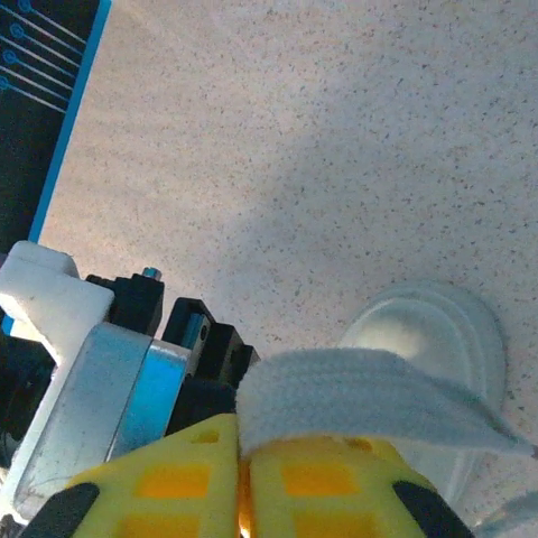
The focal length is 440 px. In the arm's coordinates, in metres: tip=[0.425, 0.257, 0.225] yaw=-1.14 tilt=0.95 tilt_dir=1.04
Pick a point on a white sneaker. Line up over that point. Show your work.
White sneaker: at (432, 324)
Going straight down, the gripper lands at: (474, 408)
Offset right in the image ≈ -0.003 m
Offset up in the image ≈ 0.043 m
Image right, in the arm's axes = (cos(yaw), sin(yaw)) = (cos(-1.14), sin(-1.14)) = (0.418, -0.909)
Image up, in the arm's axes = (-sin(yaw), cos(yaw)) = (0.909, 0.418)
Move = offset right * image right + offset up * image up = -0.003 * (0.418, -0.909) + 0.043 * (0.909, 0.418) = (0.038, 0.021) m
New position = tip + move = (0.425, 0.257) + (0.038, 0.021) = (0.463, 0.278) m
Length of the move = sqrt(0.038^2 + 0.021^2) = 0.043 m
Lined up to begin with (within 0.02 m)? 0.043 >= 0.02, so no
